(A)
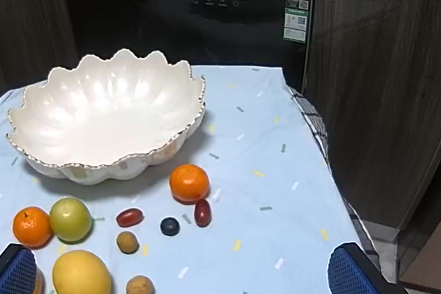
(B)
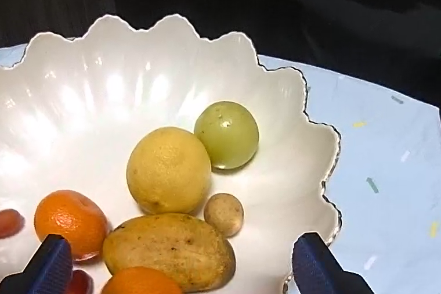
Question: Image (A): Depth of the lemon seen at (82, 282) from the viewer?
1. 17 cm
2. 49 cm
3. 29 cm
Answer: 3

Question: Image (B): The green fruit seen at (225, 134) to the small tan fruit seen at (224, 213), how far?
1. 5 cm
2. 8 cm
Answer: 1

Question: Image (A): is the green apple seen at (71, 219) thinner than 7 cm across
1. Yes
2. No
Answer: 1

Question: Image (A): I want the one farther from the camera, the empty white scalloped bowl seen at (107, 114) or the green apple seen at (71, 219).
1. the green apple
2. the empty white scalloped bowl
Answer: 2

